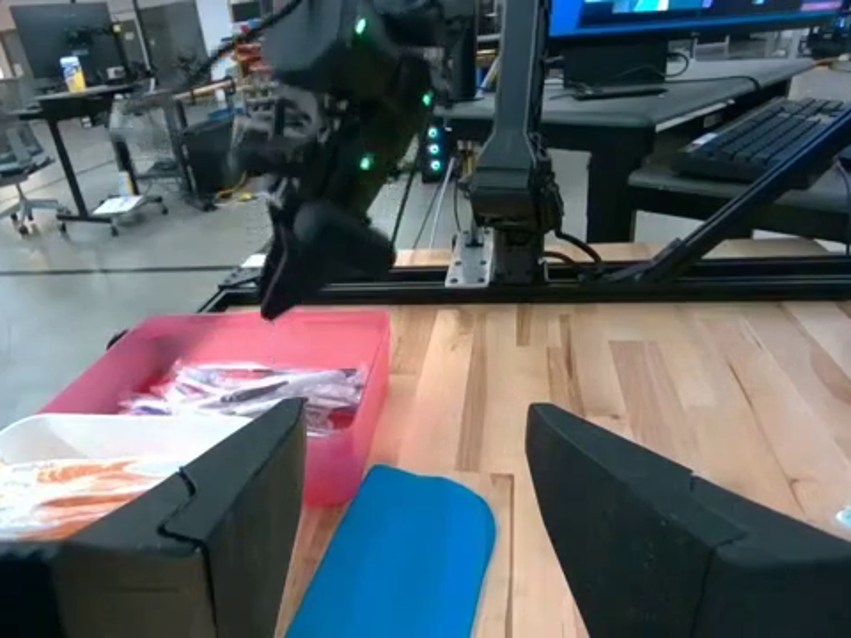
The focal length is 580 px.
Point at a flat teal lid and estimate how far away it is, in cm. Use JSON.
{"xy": [396, 550], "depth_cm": 36.5}
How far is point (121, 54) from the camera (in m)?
3.810
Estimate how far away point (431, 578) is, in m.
0.343
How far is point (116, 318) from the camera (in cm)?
286.0
